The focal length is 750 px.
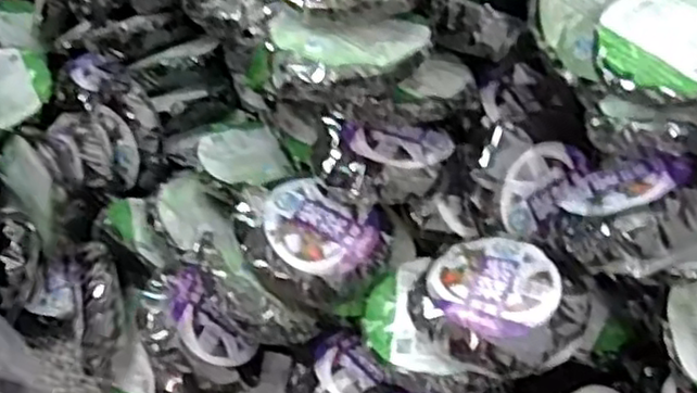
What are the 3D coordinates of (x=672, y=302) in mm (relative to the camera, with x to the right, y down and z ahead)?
(313, 104, 733)

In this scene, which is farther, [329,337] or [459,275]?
[329,337]

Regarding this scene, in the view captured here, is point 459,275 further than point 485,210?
No

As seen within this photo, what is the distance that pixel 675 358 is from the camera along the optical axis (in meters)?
0.706

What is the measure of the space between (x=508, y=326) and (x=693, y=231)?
17.6cm

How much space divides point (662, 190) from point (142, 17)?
801 millimetres

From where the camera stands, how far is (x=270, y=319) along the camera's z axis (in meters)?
0.752

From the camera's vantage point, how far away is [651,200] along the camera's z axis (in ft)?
2.194

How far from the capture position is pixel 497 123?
0.819 m

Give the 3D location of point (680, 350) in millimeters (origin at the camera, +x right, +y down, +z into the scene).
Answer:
(311, 146, 711)

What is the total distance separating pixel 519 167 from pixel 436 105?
11.0cm

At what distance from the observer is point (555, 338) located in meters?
0.675

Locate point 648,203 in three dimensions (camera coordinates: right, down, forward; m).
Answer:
(0.261, 0.008, 0.666)

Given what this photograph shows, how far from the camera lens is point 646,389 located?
2.489ft

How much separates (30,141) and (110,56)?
0.296 m

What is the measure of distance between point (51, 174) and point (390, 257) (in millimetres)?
450

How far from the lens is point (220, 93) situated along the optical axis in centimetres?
108.8

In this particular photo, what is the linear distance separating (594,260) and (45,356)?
0.699 m

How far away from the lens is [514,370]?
2.223 ft

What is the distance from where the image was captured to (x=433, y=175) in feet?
2.565
